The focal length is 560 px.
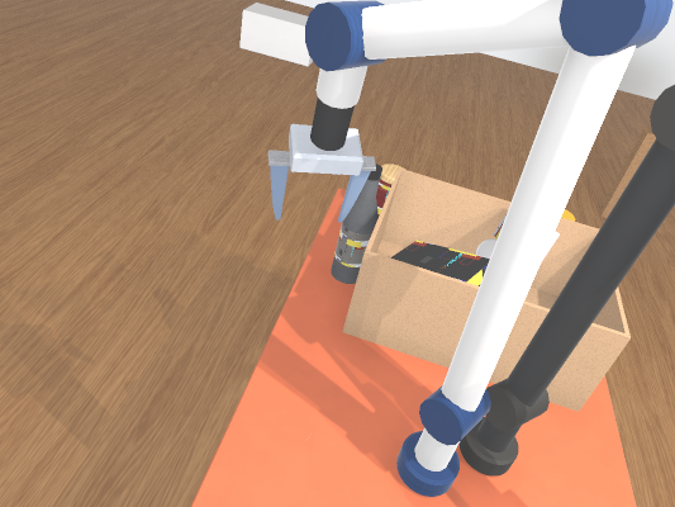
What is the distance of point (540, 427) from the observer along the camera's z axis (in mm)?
851

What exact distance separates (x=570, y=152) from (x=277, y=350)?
21.94 inches

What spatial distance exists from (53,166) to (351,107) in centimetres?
216.3

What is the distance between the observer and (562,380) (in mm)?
865

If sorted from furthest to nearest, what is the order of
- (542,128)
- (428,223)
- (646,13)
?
(428,223)
(542,128)
(646,13)

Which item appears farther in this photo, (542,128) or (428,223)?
(428,223)

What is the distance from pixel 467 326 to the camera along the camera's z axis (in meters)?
0.597

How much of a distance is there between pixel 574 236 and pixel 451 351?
359 mm

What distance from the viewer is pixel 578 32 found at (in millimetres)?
408

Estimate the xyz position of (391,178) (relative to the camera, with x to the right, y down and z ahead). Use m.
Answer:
(0.111, -0.153, 1.123)

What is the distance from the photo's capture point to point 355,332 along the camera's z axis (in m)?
0.925

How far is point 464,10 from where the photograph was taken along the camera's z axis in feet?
1.478

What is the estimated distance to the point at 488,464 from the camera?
750 mm

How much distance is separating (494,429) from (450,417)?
132mm

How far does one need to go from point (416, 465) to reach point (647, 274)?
231.5 centimetres

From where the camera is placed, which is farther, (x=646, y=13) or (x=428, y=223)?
(x=428, y=223)

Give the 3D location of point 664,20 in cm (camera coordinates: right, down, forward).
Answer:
(24.8, -17.6, 41.3)

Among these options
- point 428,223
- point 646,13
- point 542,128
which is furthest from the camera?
point 428,223

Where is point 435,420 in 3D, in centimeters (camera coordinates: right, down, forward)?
(11.5, 19.6, 66.0)

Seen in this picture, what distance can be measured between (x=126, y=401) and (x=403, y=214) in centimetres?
96.0

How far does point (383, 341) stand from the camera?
3.016 feet

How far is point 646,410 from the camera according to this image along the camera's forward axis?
189.1cm
